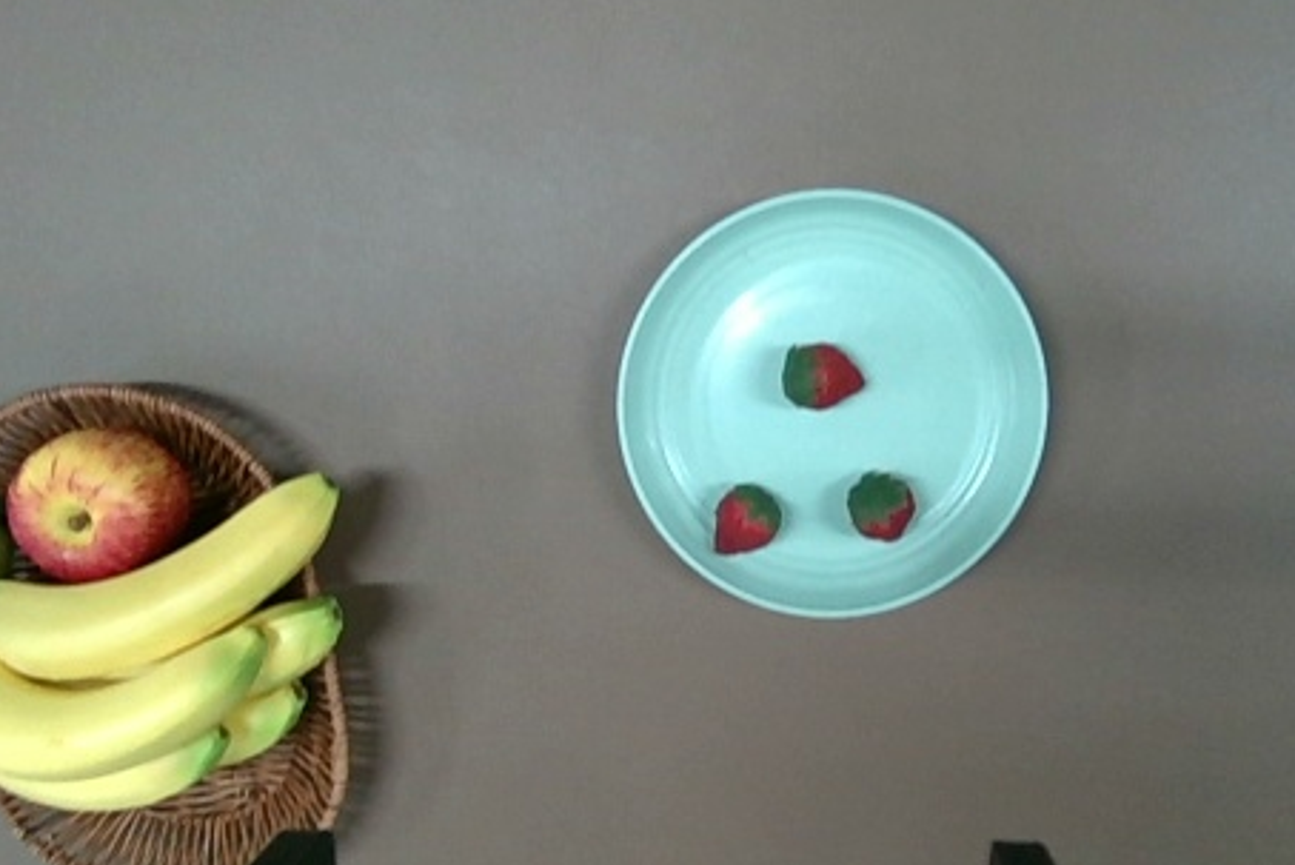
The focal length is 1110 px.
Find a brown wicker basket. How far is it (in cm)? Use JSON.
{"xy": [164, 857], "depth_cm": 58.9}
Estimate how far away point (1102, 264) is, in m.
0.514
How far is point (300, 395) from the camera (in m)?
0.553
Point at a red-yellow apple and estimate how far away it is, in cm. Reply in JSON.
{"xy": [101, 501], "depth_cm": 49.6}
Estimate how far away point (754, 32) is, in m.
0.506
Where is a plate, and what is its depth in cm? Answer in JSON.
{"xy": [860, 272], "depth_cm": 51.5}
